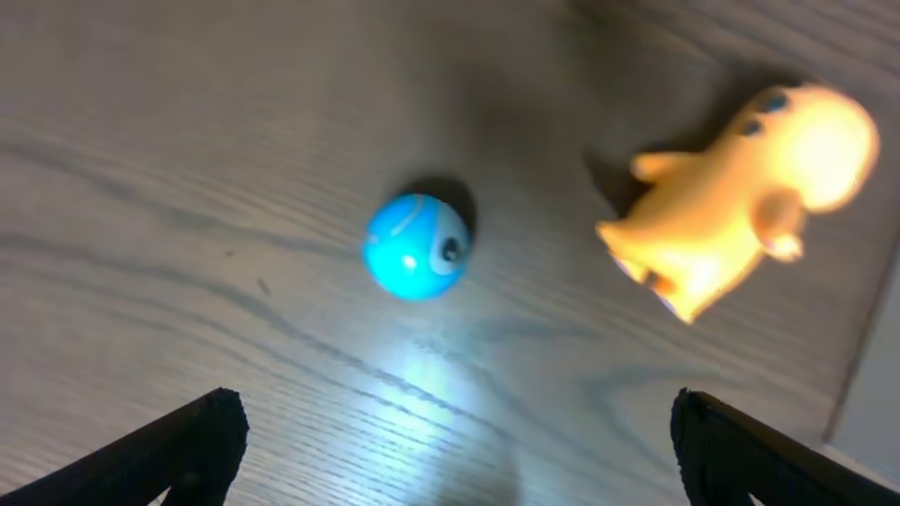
Is the blue ball too wide for gripper fingers that max out at 10 cm? (yes/no)
No
To get to the blue ball, must the yellow dinosaur toy move right or left in the picture?
Left
